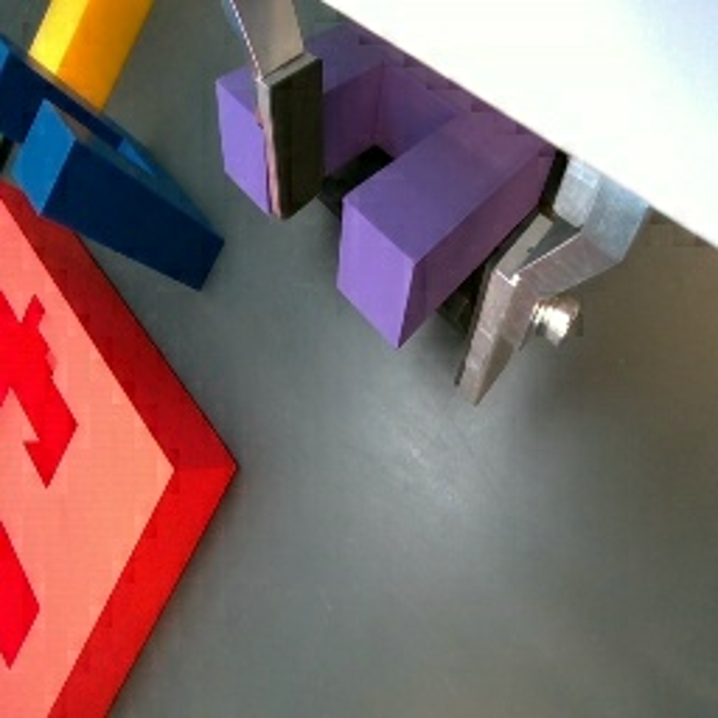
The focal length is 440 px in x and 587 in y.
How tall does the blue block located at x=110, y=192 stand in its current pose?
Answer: ~10.0 cm.
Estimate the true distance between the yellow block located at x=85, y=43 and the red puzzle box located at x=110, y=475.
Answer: ~23.9 cm.
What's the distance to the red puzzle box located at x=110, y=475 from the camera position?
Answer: ~22.0 cm.
